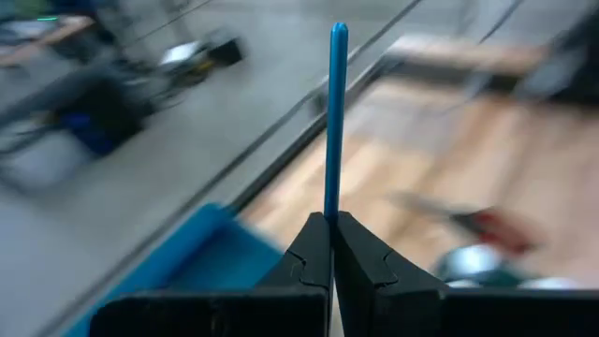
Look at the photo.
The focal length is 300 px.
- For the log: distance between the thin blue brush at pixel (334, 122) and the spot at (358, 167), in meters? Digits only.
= 0.445
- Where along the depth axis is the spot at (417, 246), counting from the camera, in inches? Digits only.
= 15.8
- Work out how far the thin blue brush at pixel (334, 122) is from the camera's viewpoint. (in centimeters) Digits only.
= 9.3
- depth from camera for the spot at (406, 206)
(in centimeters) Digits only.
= 44.8
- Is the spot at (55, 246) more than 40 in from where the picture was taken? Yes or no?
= yes
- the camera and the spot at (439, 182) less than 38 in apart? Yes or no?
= yes
